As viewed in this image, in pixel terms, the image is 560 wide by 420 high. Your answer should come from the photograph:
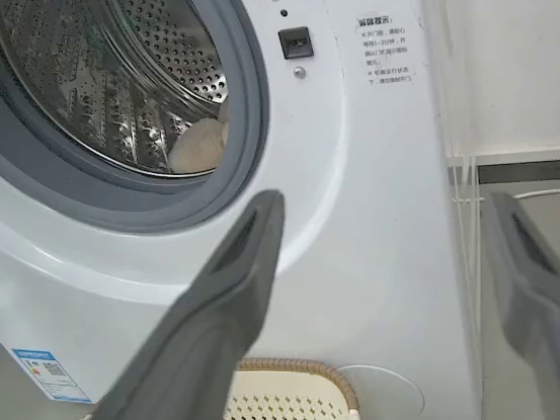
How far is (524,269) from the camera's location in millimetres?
83

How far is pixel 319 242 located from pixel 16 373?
0.700 meters

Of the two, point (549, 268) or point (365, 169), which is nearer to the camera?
point (549, 268)

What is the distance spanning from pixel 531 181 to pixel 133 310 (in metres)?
0.716

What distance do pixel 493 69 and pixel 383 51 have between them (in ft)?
1.892

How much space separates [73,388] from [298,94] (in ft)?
1.873

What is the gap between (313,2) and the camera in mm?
332

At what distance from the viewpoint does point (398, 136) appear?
348 millimetres

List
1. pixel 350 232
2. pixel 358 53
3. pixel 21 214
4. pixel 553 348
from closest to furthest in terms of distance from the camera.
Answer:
pixel 553 348 → pixel 358 53 → pixel 350 232 → pixel 21 214

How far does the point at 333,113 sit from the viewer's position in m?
0.374

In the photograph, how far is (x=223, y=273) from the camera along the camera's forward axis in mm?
89

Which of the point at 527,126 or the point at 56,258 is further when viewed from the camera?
the point at 527,126

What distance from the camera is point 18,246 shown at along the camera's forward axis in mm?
599

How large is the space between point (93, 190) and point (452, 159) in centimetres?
37.8

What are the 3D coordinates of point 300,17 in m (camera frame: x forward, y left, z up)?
(0.343, -0.014, 0.135)

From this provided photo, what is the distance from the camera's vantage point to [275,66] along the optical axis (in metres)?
0.373

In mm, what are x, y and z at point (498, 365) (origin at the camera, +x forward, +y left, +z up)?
(624, -284, -205)

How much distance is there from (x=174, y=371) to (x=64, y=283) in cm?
57.1

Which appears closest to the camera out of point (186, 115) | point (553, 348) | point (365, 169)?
point (553, 348)

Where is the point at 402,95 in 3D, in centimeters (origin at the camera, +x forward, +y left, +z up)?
(32.8, -8.3, 7.9)

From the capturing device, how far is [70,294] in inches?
23.76

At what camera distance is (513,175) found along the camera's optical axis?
2.905ft
